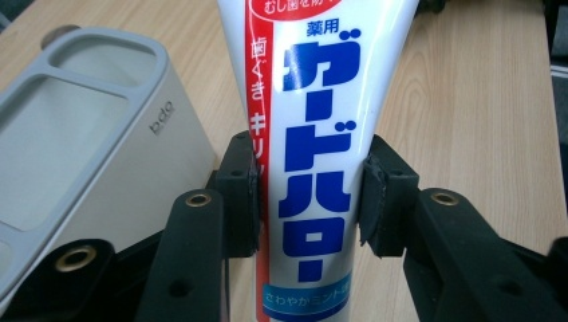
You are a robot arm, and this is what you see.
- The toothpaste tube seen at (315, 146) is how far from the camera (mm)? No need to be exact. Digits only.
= 85
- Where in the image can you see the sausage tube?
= No sausage tube visible.
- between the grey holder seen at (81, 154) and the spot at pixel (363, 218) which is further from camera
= grey holder seen at (81, 154)
